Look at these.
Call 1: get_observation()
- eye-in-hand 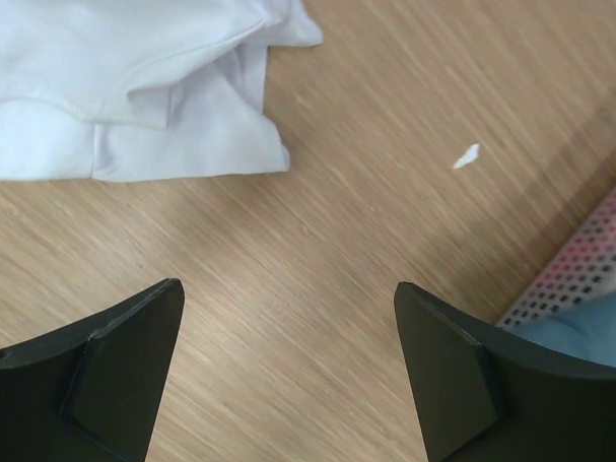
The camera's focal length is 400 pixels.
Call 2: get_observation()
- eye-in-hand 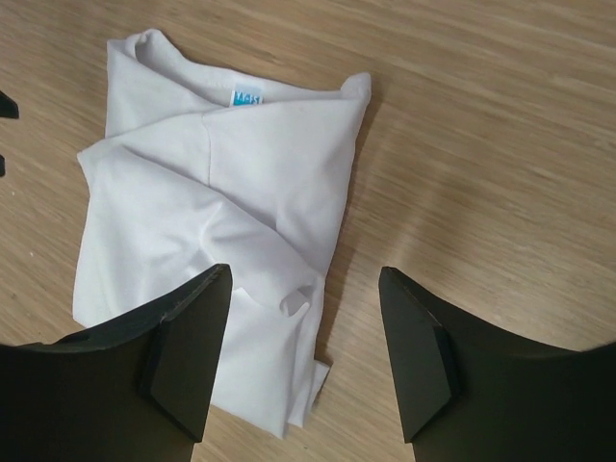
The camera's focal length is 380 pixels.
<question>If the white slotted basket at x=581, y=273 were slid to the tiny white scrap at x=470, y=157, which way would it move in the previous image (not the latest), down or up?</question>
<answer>up</answer>
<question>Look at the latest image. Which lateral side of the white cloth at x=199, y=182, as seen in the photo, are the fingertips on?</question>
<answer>right</answer>
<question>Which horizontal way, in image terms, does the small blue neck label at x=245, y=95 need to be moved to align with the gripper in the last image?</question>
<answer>right</answer>
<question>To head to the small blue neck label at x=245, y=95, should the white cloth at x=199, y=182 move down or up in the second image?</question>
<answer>up</answer>
